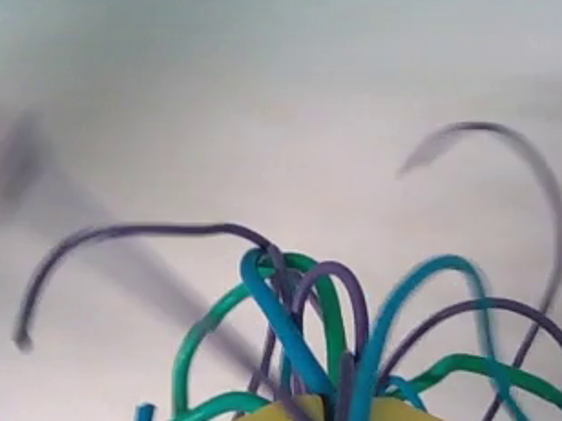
> Give me the range from the camera to the surface at [106, 177].
1: 55.0 cm 2: 184.3 cm 3: 100.7 cm 4: 30.1 cm
4
> what is distance of the surface at [311, 84] to the camera
1: 7.5 cm 2: 45.5 cm 3: 13.7 cm 4: 24.9 cm
4
> What's the distance to the surface at [526, 163] from the camera position?
1: 63.3 cm 2: 19.8 cm 3: 35.4 cm
2
> Give the 3D distance separating the surface at [327, 84] and the surface at [559, 37].
1: 7.9 cm 2: 17.4 cm 3: 25.8 cm 4: 11.7 cm
1
> Of the two, the surface at [327, 84] and the surface at [458, 243], which is closest to the camera?
1: the surface at [327, 84] 2: the surface at [458, 243]
2
